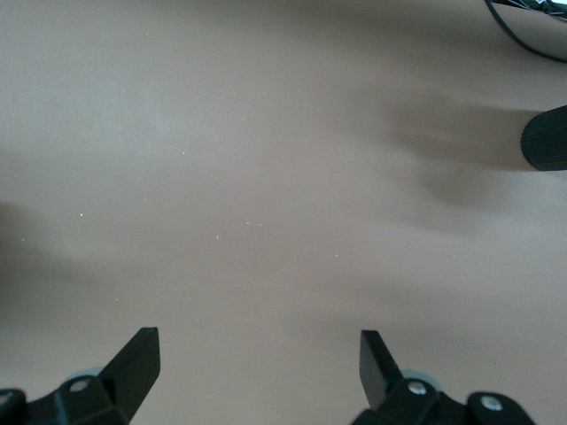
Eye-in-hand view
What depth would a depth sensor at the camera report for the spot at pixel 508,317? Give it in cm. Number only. 56.9
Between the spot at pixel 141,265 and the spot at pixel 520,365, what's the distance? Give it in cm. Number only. 65.5
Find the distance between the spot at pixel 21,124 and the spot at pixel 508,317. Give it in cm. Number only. 84.9
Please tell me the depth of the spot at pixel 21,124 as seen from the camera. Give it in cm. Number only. 53.3
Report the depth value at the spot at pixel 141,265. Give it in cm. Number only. 55.2
